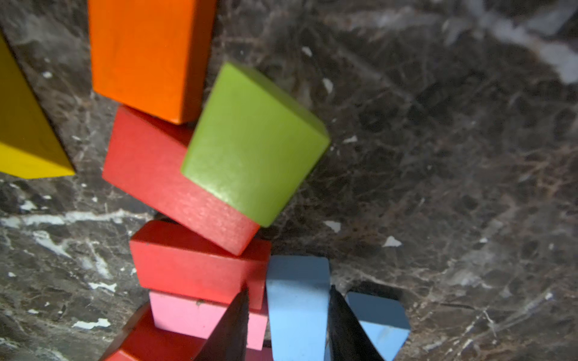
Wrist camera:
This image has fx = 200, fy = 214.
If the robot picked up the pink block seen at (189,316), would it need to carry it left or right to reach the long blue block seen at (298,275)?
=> right
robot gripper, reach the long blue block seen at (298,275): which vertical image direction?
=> up
